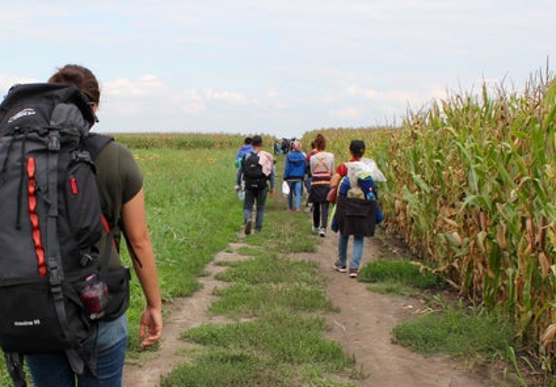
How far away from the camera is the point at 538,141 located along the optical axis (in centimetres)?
638

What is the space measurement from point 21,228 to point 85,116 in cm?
64

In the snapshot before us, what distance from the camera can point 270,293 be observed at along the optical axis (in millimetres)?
8134

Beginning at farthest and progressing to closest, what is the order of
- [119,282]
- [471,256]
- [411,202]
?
[411,202]
[471,256]
[119,282]

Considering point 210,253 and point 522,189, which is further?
point 210,253

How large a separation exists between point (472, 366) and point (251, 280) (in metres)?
3.58

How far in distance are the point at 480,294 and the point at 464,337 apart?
1767 mm

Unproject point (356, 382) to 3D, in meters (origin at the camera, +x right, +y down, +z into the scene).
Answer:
(0.62, 1.51, 5.48)

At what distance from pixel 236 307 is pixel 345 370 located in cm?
204

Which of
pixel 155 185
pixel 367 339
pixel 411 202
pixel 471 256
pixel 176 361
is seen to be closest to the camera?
pixel 176 361

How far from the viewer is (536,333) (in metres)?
6.34

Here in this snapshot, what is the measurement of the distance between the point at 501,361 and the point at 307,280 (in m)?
3.33

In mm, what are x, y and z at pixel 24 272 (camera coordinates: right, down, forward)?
(-932, 287, 2443)

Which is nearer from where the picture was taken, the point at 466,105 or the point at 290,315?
the point at 290,315

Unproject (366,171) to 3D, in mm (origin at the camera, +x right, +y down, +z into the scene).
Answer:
(1198, -295, 9664)

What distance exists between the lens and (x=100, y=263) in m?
2.77

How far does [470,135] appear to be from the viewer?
838 centimetres

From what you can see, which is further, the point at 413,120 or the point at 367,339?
the point at 413,120

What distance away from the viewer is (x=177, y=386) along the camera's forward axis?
5069 millimetres

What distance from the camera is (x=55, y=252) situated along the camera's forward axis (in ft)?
8.10

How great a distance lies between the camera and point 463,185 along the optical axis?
856cm

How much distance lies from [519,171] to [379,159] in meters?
7.64

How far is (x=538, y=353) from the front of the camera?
6.35 metres
